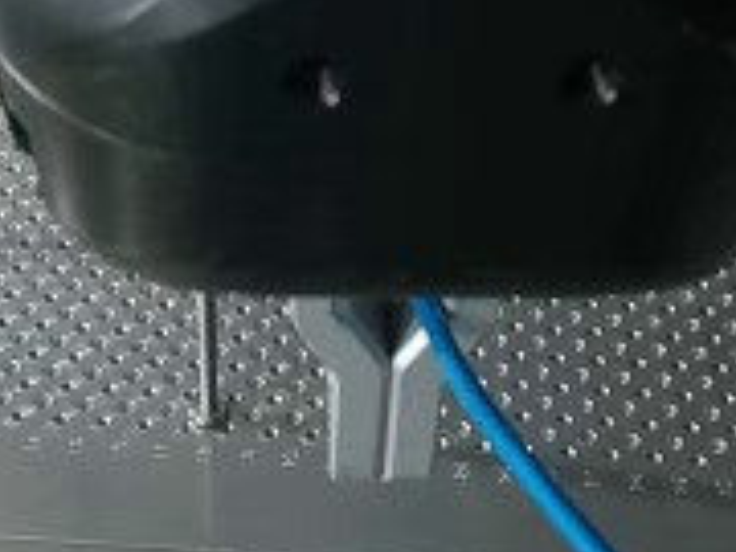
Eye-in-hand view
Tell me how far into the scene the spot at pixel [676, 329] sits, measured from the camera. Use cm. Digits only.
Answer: 65
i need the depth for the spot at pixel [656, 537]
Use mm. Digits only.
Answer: 556
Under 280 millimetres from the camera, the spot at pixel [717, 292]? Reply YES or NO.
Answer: NO
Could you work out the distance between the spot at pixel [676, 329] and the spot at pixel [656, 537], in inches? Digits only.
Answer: 5
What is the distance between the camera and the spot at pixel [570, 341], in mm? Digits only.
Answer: 642
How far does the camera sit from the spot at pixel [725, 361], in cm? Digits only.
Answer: 64
